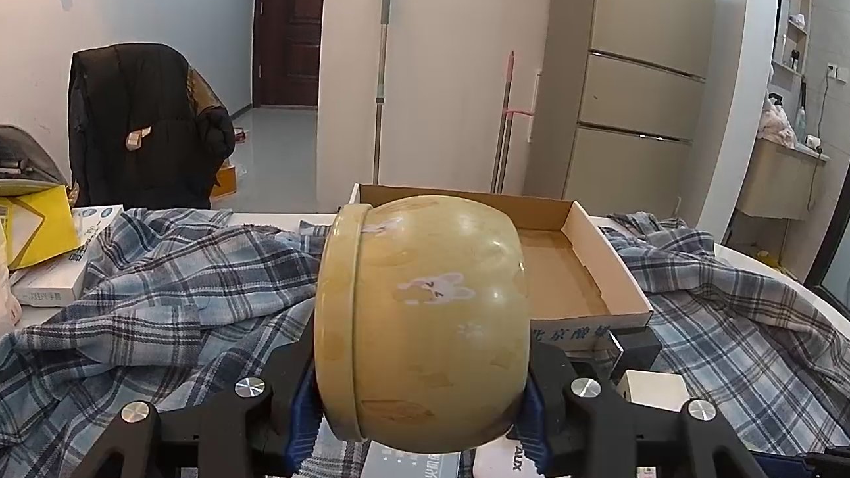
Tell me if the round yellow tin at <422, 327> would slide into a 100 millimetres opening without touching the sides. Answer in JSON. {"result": true}
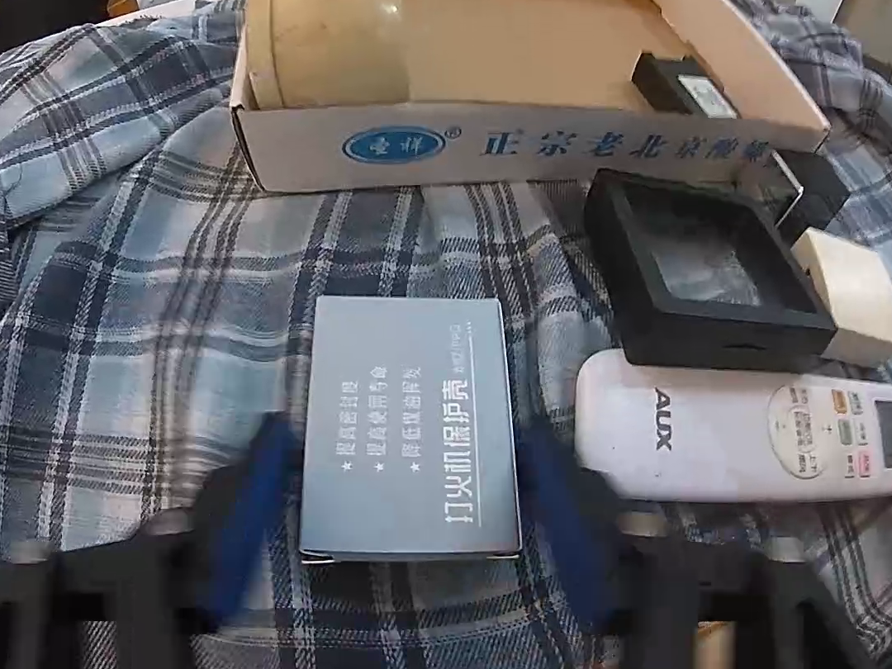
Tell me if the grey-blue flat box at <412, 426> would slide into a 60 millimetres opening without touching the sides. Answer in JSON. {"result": true}
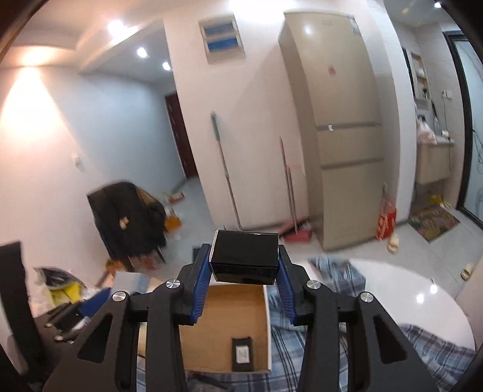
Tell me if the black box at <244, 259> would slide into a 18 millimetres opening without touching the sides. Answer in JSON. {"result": false}
